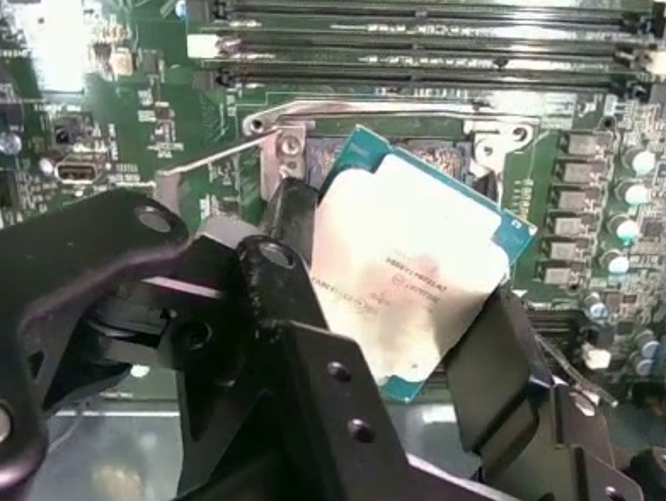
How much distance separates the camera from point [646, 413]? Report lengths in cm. It's roughly 29.1 cm from the lens.
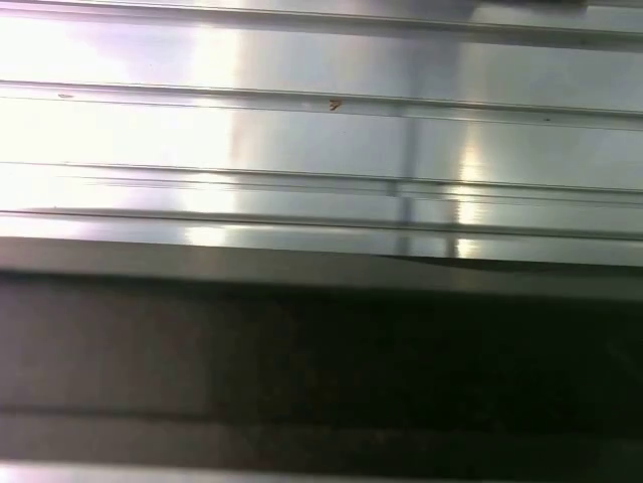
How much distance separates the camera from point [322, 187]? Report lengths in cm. It's roughly 21.4 cm from the lens.
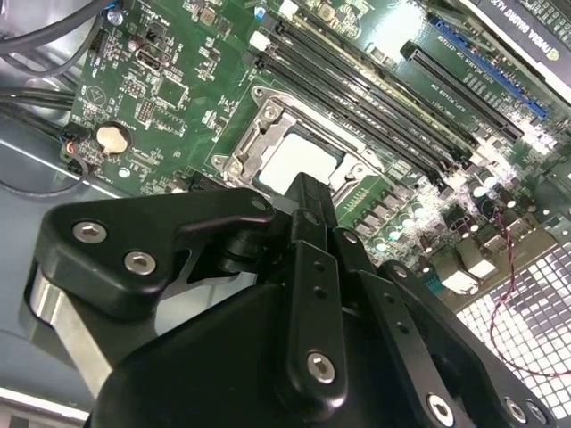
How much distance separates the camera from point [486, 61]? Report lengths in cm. It's roughly 18.8 cm from the lens.
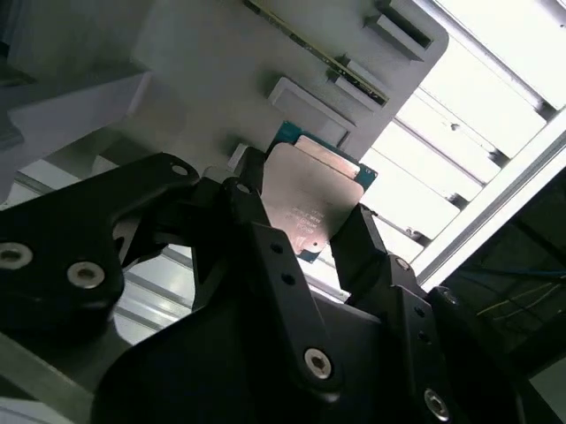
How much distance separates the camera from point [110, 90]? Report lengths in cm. It's roughly 17.4 cm from the lens.
